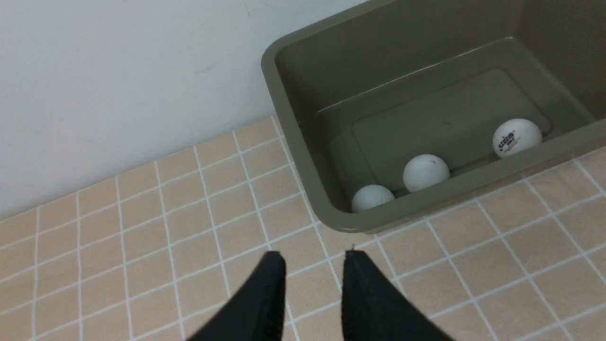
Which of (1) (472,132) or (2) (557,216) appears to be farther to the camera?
(1) (472,132)

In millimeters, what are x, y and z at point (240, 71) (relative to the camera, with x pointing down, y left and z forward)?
(-109, 68, 445)

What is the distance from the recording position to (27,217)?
483mm

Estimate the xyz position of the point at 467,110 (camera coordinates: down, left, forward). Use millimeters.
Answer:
(-68, -166, 438)

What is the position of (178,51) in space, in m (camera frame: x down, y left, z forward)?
(-0.118, 0.119, 0.403)

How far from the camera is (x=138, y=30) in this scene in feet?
1.226

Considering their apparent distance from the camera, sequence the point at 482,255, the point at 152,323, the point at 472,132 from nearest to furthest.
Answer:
the point at 482,255 < the point at 152,323 < the point at 472,132

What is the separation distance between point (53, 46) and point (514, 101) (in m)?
0.429

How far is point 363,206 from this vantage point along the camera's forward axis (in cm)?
36.5

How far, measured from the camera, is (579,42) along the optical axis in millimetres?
393

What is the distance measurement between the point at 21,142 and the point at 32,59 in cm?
10.5

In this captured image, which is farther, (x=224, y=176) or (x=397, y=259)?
(x=224, y=176)

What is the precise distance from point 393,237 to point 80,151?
34.0cm

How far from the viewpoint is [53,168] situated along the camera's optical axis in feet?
1.540

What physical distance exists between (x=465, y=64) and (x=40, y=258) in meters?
0.499

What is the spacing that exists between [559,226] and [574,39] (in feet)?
0.584

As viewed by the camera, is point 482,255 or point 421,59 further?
point 421,59

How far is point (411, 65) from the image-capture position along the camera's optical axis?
1.545 feet

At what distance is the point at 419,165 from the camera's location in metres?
0.372

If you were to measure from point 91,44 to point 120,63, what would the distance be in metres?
0.030

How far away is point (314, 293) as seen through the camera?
37.0 centimetres

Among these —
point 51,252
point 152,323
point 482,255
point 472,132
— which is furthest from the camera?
point 51,252

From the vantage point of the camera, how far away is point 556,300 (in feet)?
1.078
